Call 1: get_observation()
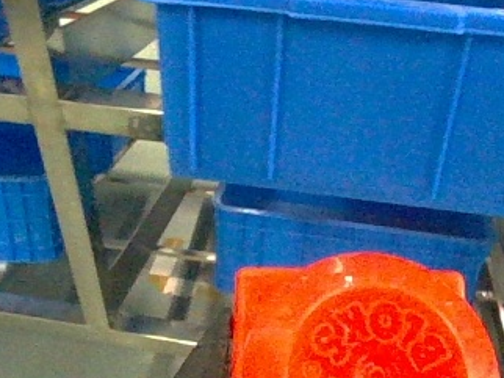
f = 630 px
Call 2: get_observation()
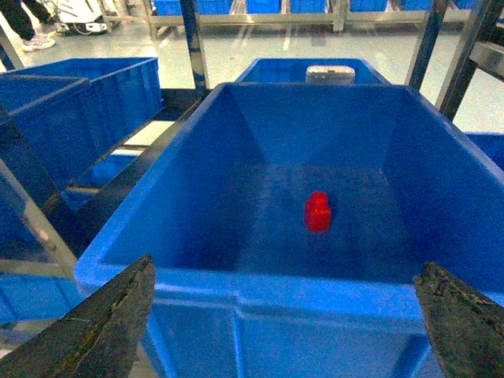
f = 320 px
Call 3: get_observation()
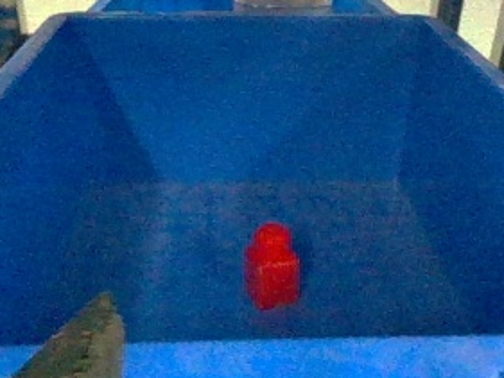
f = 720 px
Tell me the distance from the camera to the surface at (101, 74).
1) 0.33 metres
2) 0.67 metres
2)
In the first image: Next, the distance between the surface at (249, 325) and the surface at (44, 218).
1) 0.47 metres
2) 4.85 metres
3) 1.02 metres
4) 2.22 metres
3)
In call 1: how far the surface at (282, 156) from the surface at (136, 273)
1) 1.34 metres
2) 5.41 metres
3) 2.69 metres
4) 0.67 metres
4)
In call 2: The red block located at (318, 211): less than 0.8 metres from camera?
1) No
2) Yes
2)
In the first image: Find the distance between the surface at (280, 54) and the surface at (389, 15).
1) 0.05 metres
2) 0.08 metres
2)
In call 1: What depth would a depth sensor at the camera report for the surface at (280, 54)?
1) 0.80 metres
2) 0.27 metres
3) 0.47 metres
3)
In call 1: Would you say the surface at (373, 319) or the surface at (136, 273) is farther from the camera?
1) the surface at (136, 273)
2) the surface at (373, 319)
1)
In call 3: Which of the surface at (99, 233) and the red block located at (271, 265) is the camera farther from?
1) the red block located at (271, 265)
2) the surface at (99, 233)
2)
